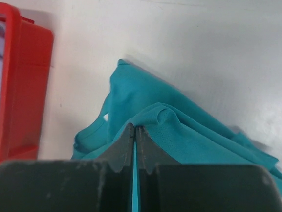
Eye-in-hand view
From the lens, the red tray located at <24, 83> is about 11 in away.
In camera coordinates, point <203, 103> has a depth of 8 in.
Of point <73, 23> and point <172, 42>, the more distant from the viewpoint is point <73, 23>.
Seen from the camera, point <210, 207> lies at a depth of 1 in.
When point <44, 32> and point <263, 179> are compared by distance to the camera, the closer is point <263, 179>.
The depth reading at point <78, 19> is 11 in.
